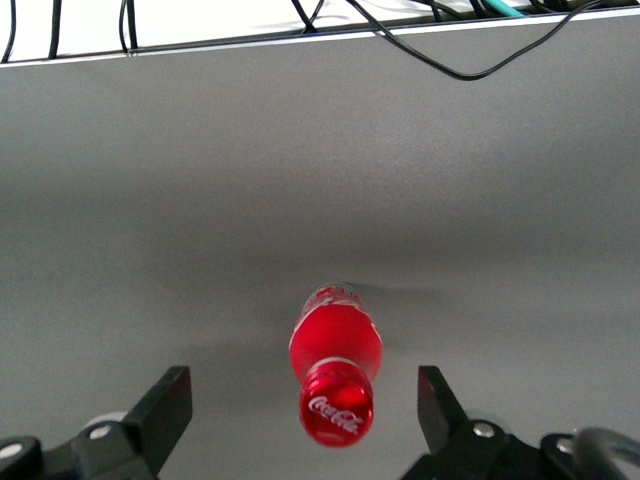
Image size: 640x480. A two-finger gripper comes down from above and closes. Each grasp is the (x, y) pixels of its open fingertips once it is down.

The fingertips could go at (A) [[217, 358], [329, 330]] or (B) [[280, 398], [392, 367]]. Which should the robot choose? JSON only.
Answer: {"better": "B", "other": "slips"}

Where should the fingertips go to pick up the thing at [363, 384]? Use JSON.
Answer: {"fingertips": [[277, 383], [392, 377]]}

